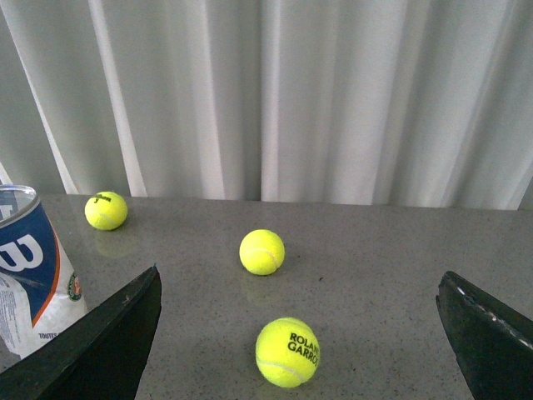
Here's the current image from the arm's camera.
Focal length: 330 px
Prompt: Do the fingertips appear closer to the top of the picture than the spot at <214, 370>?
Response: Yes.

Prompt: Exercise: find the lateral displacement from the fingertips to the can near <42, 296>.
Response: Should be 20.1 centimetres left.

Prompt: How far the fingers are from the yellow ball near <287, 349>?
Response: Estimated at 25.6 centimetres.

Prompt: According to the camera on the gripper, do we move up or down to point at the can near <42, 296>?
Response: Down in the wrist-cam view.

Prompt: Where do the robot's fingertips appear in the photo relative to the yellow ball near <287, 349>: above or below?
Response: In the photo, the robot's fingertips are above the yellow ball near <287, 349>.

